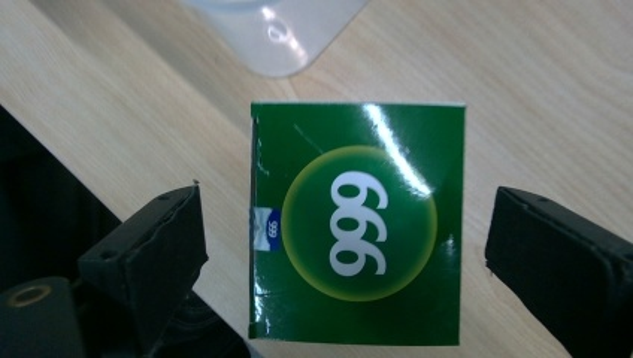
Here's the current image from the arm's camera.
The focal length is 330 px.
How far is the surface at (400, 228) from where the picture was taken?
Approximately 4.4 inches.
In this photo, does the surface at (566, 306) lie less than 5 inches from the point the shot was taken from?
yes
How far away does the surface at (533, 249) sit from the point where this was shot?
About 3.0 inches from the camera.
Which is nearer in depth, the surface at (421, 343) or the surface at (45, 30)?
The surface at (421, 343), by the look of it.
